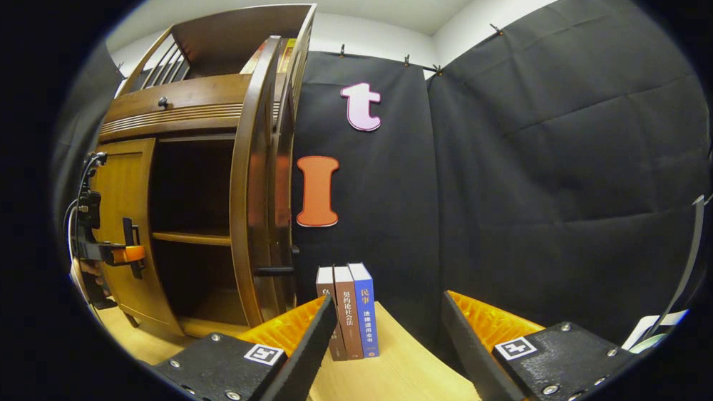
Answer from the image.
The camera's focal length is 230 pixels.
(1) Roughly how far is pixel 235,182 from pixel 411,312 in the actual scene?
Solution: Roughly 113.5 cm
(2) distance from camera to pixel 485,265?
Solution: Roughly 80.0 cm
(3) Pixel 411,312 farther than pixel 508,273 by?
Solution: Roughly 30.8 cm
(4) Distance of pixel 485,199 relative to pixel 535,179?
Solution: Roughly 24.6 cm
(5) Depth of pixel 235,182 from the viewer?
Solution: Roughly 13.1 cm
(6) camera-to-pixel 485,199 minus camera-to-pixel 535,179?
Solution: Roughly 21.3 cm
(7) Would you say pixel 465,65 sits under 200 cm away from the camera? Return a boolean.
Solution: True
